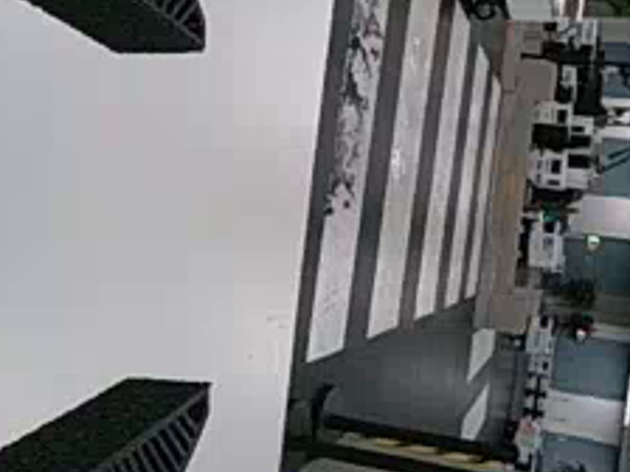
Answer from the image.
Prompt: Looking at this photo, what's the depth of pixel column 336, row 116?
A) 253 centimeters
B) 407 centimeters
C) 656 centimeters
Response: A

Prompt: Q: distance between pixel column 400, row 397 and pixel column 473, row 189?
A) 227 centimeters
B) 393 centimeters
Response: A

Prompt: What's the distance to pixel column 473, row 245 from the camera position?
A) 589 centimeters
B) 349 centimeters
Response: A

